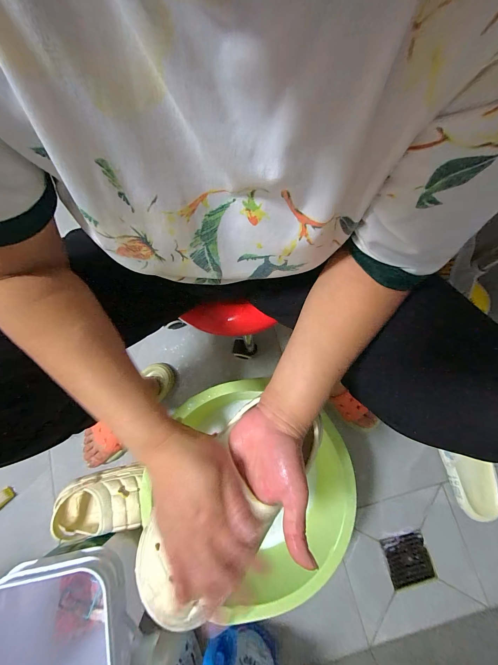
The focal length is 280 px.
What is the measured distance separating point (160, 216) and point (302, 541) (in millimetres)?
282

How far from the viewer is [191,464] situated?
25.3 cm

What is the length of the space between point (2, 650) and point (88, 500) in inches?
8.79

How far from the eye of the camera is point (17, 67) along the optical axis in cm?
12.4

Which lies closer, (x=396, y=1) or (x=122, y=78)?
(x=396, y=1)

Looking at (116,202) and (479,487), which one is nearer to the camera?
(116,202)

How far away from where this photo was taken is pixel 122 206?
194mm

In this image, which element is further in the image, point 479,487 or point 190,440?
point 479,487

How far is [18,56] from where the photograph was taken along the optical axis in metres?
0.12

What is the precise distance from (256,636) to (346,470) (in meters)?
0.39

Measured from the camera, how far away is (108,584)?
0.44m

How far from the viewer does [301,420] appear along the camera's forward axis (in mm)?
273

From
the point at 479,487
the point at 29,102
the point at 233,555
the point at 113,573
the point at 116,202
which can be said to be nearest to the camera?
the point at 29,102

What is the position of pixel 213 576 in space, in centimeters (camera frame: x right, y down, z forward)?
(-3.1, 21.1, 24.0)

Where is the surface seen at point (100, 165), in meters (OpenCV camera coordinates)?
(-0.091, -0.102, 0.169)

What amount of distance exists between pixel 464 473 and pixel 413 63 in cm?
78.9

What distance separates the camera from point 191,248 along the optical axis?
243mm

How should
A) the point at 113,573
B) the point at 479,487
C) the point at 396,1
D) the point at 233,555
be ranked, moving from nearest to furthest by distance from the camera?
the point at 396,1
the point at 233,555
the point at 113,573
the point at 479,487

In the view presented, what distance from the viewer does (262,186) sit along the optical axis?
0.616 feet

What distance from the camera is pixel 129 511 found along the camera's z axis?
0.55 m

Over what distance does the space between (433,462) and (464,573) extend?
246mm

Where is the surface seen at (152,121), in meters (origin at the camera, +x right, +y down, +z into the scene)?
(-0.056, -0.123, 0.161)

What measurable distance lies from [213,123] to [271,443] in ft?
0.82
